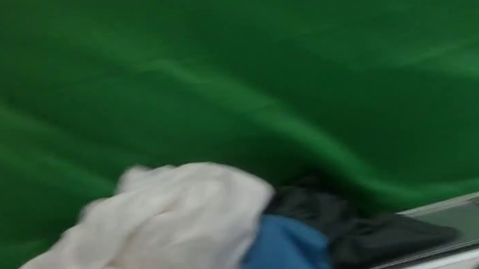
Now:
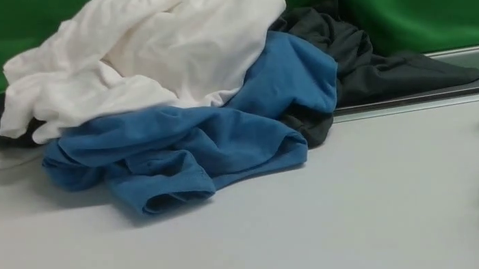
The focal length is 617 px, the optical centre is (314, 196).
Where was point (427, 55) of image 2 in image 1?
[405, 214]
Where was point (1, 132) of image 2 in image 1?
out of view
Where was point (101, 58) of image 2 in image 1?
[107, 263]
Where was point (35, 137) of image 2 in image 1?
out of view
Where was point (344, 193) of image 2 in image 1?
out of view
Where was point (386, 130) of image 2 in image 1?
out of view
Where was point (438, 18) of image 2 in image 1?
[413, 178]
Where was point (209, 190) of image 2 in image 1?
out of view
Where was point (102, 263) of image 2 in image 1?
out of view
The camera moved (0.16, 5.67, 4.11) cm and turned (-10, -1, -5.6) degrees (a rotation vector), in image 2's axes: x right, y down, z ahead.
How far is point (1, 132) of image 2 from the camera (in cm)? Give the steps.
Same point in image 1: out of view, so can't triangulate
Depth ≈ 49.0 cm
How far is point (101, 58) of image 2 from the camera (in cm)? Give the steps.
Same point in image 1: (107, 263)
Lens distortion: small
Without the rotation = (107, 263) rotated by (10, 1, 5.6) degrees = (119, 135)
Disparity in y = 135 - 58 = 77 px
Pixels from centre = 135 - 196 = -61 px
Depth = (focal length * move down - pixels from centre * move ahead) / disparity = (617 * 5.67 - (-61) * 4.11) / 77 = (3498.39 - (-250.71)) / 77 = 3749.1 / 77 = 48.7 cm
